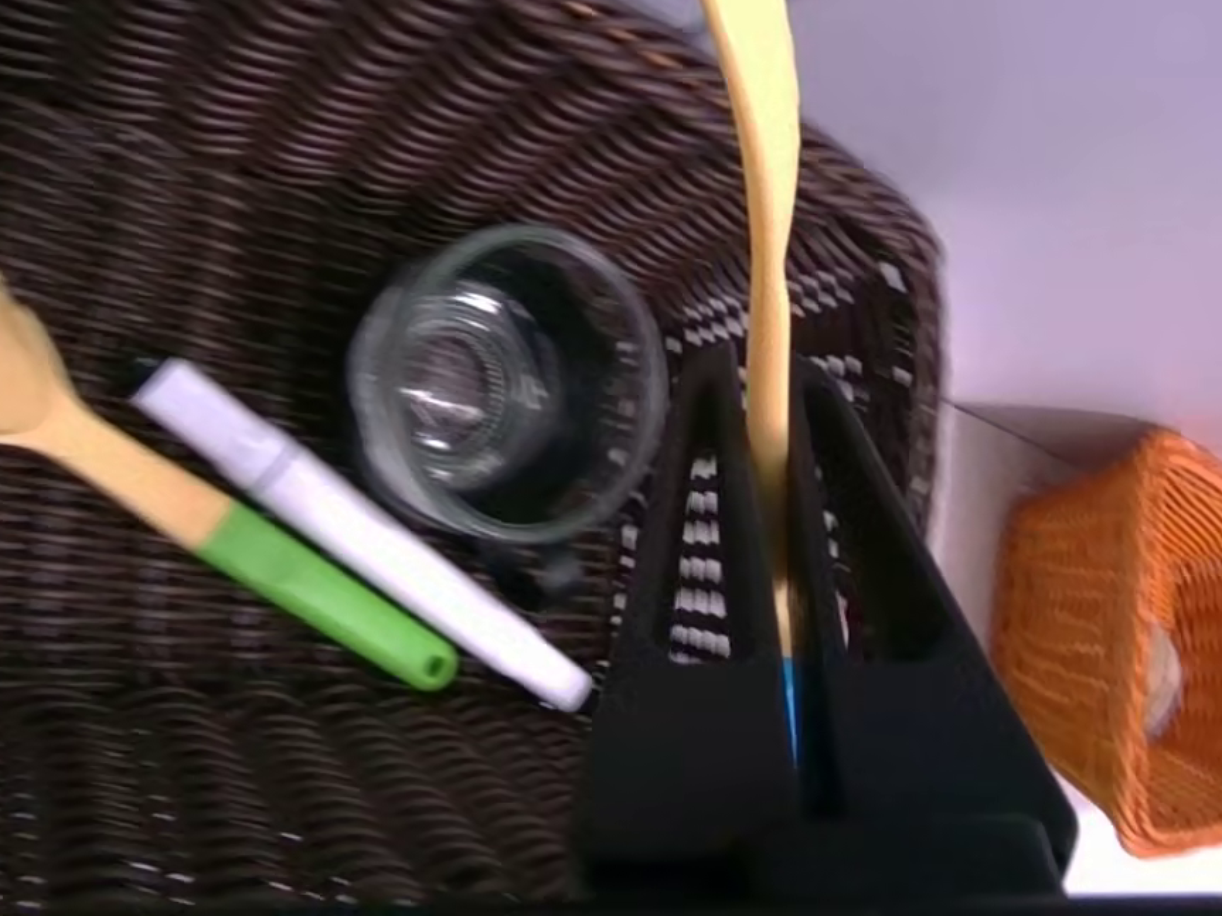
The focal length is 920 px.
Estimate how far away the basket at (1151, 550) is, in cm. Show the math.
Real size ~ 19.2 cm
Opposite edges: (1151, 433), (1151, 855)
Apparent size = 855 - 433 = 422 px
Depth = focal length * real size / apparent size = 920 * 19.2 / 422 = 41.9 cm
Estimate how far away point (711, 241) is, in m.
0.262
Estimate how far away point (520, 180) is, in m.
0.239
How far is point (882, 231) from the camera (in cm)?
24.8
